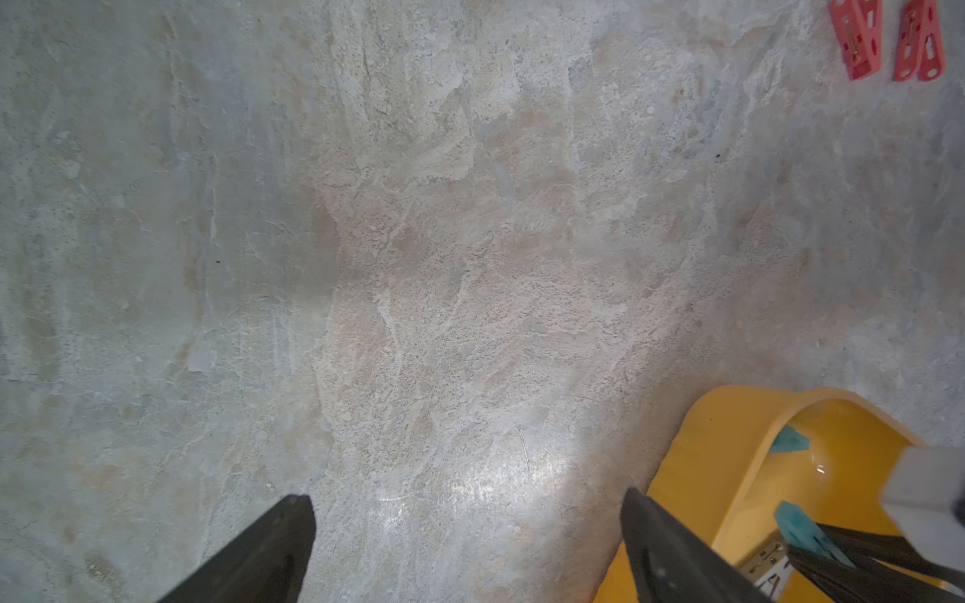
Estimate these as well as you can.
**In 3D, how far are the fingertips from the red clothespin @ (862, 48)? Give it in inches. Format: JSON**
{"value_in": 15.3}

